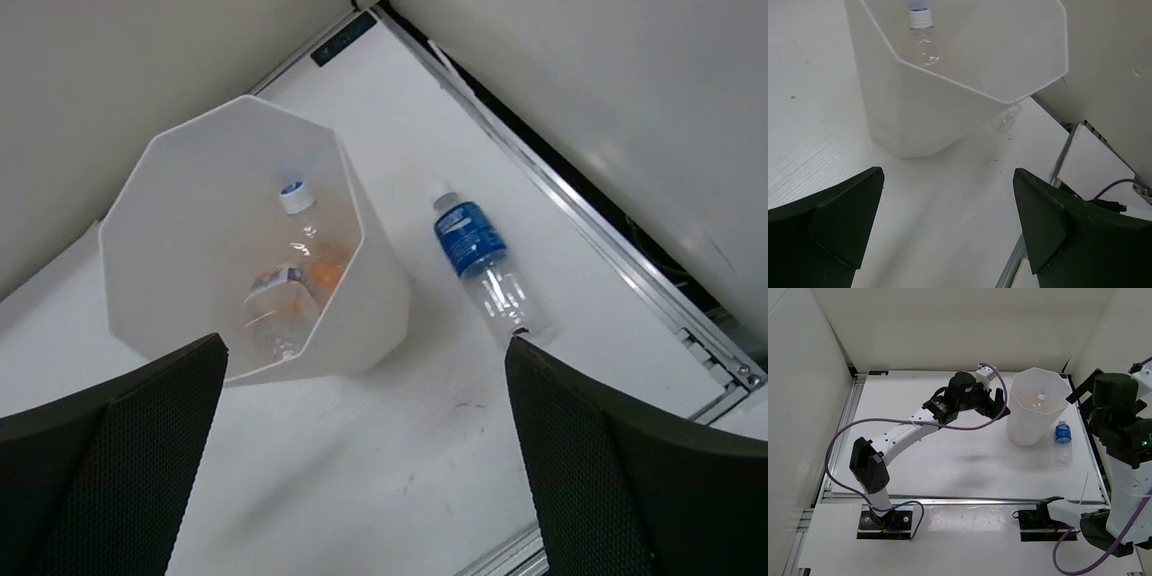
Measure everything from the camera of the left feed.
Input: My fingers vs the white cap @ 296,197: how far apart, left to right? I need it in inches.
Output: Just about 3.1 in to the left.
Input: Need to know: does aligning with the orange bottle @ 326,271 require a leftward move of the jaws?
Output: yes
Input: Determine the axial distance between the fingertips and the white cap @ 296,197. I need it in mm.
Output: 274 mm forward.
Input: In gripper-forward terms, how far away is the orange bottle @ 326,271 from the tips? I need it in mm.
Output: I'd say 258 mm.
